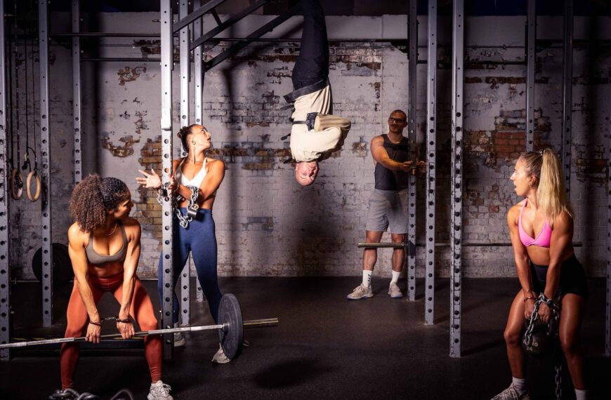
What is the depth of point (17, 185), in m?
3.627
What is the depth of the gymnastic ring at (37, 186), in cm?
382.2
